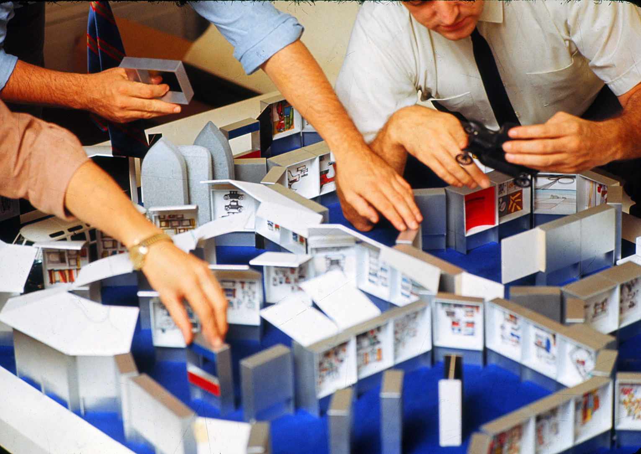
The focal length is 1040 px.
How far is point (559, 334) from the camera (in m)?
1.43
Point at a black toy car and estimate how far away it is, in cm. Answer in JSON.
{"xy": [493, 152], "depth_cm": 159.1}
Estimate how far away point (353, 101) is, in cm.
193.5
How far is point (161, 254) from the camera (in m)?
1.48
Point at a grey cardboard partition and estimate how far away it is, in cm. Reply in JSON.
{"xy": [267, 384], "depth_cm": 141.4}
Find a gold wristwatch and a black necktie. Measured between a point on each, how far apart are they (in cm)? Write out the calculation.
Gold wristwatch: at (143, 248), depth: about 149.5 cm
Black necktie: at (493, 81), depth: about 198.5 cm
Gap across the image: about 65.9 cm
Depth gap = 198.5 - 149.5 = 49.0 cm
Distance = sqrt(gap across the image^2 + depth gap^2) = sqrt(65.9^2 + 49.0^2) = 82.1 cm
